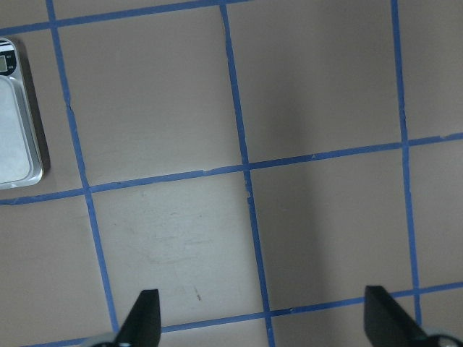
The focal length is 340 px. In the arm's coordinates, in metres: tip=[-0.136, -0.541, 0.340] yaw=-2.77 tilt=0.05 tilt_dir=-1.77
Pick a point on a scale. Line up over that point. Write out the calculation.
Scale: pixel (24, 162)
Going straight down, the gripper lands at: (237, 196)
Error right in the image ≈ -0.291 m
Error up in the image ≈ 0.060 m
Image right, in the arm's axes = (cos(yaw), sin(yaw)) = (cos(-2.77), sin(-2.77)) = (-0.932, -0.363)
Image up, in the arm's axes = (-sin(yaw), cos(yaw)) = (0.363, -0.932)
Move = error right · image right + error up · image up = -0.291 · (-0.932, -0.363) + 0.060 · (0.363, -0.932) = (0.293, 0.050) m
Goal = tip + move = (-0.136, -0.541) + (0.293, 0.050) = (0.157, -0.491) m
Distance to move = √(0.293² + 0.050²) = 0.297 m
Already lined up (within 0.02 m)? 0.297 ≥ 0.02, so no
